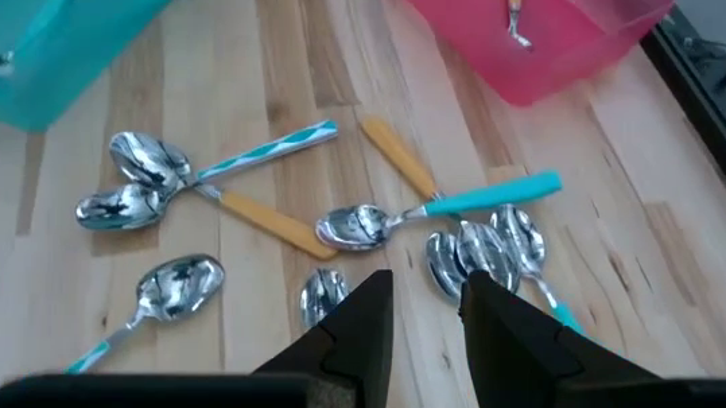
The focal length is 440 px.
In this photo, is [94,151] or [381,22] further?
[381,22]

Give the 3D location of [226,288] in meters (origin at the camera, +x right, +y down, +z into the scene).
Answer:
(-0.098, 0.061, 0.317)

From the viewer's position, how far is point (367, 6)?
0.48m

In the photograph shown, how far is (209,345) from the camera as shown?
11.67 inches

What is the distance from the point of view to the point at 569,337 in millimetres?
68

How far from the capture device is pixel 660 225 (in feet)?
1.18

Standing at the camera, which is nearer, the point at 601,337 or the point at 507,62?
the point at 601,337

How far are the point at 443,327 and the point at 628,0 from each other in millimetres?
390

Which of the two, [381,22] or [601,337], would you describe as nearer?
[601,337]

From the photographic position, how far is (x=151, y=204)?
325mm

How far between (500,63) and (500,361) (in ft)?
1.28

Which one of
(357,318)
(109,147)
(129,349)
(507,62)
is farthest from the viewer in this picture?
(507,62)

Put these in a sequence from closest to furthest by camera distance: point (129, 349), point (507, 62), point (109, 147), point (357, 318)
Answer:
1. point (357, 318)
2. point (129, 349)
3. point (109, 147)
4. point (507, 62)

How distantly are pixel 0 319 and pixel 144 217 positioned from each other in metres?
0.11

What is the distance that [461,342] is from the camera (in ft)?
1.00

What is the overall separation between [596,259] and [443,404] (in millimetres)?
172

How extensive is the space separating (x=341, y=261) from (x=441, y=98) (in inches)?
7.64

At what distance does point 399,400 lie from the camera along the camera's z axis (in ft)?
0.93

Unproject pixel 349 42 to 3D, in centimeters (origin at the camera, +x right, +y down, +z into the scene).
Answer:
(-1.3, -16.6, 45.3)

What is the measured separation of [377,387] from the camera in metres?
0.08

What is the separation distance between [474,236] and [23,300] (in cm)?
32.2

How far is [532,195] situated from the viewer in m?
0.34

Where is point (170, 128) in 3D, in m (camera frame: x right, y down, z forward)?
(-0.166, -0.065, 0.385)
